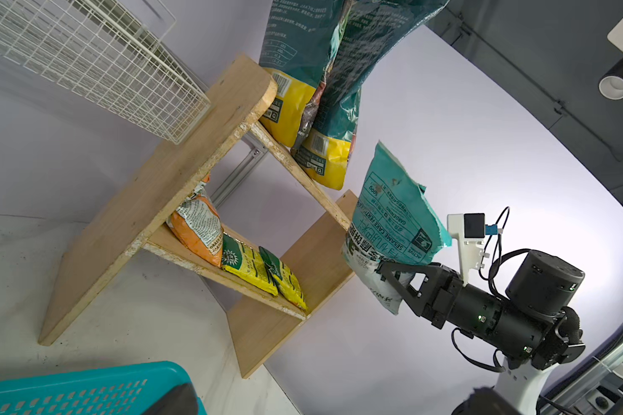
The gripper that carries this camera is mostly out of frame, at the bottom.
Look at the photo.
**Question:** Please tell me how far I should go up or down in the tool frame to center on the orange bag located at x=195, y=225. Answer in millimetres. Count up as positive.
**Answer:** -90

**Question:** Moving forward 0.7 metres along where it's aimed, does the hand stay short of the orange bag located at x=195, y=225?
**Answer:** Nope

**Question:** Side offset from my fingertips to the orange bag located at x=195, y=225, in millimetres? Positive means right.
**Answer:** -218

